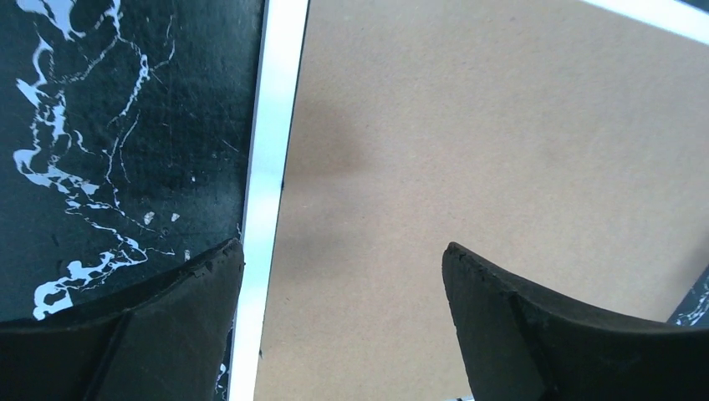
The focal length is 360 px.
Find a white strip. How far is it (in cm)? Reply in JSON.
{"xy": [279, 25], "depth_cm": 15.1}
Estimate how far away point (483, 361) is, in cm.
10.4
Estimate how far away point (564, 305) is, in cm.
8.2
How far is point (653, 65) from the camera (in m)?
0.219
